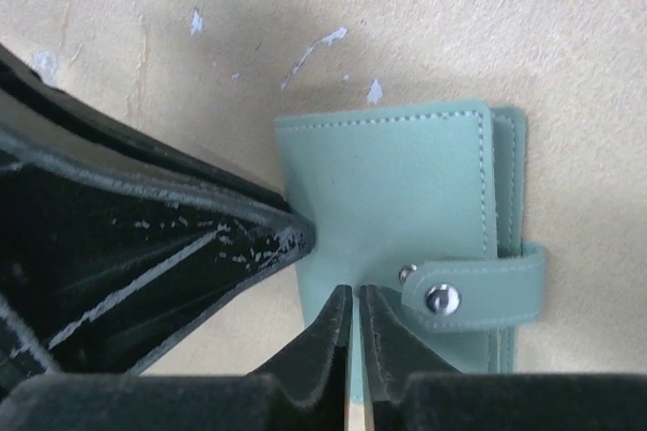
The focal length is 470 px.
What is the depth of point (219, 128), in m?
0.18
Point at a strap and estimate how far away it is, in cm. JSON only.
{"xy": [497, 286], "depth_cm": 13.1}
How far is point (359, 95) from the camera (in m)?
0.15
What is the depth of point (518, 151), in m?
0.14
